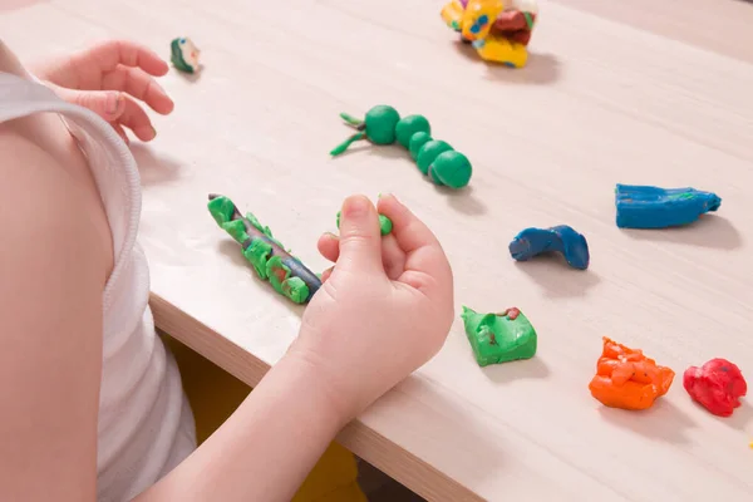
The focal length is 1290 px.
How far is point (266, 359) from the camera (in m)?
0.547
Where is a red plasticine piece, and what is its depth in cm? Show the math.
Pixel: (715, 385)
Endpoints: (684, 374), (743, 395)
Span in pixels = sqrt((743 - 684)^2 + (395 - 374)^2) = 63 px
Physical span: about 2.5 cm
Depth = focal length * physical span / span in pixels = 1290 * 2.5 / 63 = 51.2 cm
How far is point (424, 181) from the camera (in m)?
0.656
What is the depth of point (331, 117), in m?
0.702
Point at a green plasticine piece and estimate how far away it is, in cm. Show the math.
Pixel: (500, 335)
Endpoints: (466, 328), (536, 344)
Span in pixels = sqrt((536 - 466)^2 + (344 - 328)^2) = 72 px
Physical span: about 3.0 cm
Depth = focal length * physical span / span in pixels = 1290 * 3.0 / 72 = 53.8 cm
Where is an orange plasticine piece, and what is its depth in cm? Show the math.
Pixel: (628, 378)
Endpoints: (596, 369), (668, 388)
Span in pixels = sqrt((668 - 596)^2 + (388 - 369)^2) = 74 px
Physical span: about 3.0 cm
Depth = focal length * physical span / span in pixels = 1290 * 3.0 / 74 = 52.3 cm
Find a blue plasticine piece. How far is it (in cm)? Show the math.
Pixel: (660, 206)
Endpoints: (618, 207), (720, 203)
Span in pixels = sqrt((720 - 618)^2 + (207 - 203)^2) = 102 px
Physical span: about 4.9 cm
Depth = focal length * physical span / span in pixels = 1290 * 4.9 / 102 = 62.0 cm
